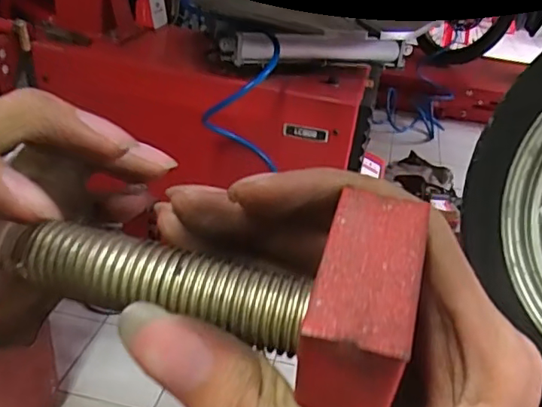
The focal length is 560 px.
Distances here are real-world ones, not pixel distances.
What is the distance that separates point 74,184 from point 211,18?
118.0cm

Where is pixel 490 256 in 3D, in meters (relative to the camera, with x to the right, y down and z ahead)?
(0.243, 0.059, 0.603)

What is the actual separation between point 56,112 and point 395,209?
0.08 m

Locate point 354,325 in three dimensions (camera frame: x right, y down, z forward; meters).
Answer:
(0.015, 0.022, 0.099)

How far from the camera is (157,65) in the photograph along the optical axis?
1.45 metres

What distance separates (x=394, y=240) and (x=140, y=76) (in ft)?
4.65

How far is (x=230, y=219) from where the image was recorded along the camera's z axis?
13.4 centimetres

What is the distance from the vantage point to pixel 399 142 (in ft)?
8.56

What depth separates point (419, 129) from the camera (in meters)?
2.63

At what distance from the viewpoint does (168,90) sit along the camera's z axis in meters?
1.47

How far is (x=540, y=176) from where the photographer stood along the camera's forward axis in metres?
0.59

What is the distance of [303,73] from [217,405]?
1.21m

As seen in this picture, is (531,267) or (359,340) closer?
(359,340)

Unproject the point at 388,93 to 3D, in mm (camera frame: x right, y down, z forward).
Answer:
(571, -535, 2671)

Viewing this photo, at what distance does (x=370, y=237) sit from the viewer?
0.11m

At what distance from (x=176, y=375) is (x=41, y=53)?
1.39 metres

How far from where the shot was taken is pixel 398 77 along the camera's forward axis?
2702 mm

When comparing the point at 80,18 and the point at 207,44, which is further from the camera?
the point at 80,18

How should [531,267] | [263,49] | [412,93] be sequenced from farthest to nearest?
[412,93], [263,49], [531,267]

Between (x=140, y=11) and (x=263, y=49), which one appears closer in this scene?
(x=263, y=49)

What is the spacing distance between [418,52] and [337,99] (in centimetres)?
169.1

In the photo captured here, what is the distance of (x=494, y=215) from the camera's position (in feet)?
1.98

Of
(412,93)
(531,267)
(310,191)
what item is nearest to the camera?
(310,191)
